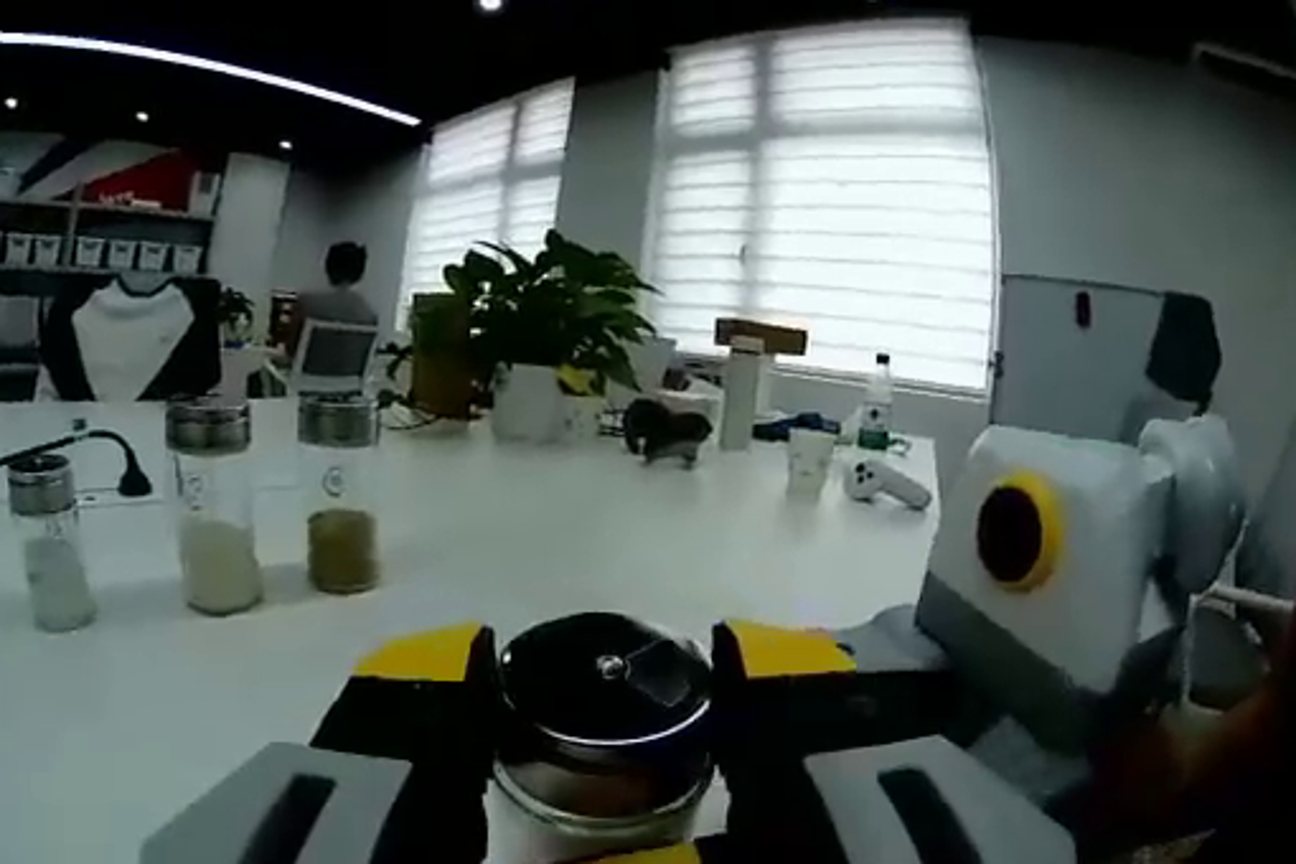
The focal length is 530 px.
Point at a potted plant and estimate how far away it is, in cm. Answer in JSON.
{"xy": [555, 308], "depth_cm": 86.5}
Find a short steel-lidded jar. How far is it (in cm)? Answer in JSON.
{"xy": [606, 695], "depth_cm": 8.9}
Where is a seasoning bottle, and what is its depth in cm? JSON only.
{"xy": [212, 433], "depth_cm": 22.7}
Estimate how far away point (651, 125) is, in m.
2.644
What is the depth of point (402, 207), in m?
4.145
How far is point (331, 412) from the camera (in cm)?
28.9
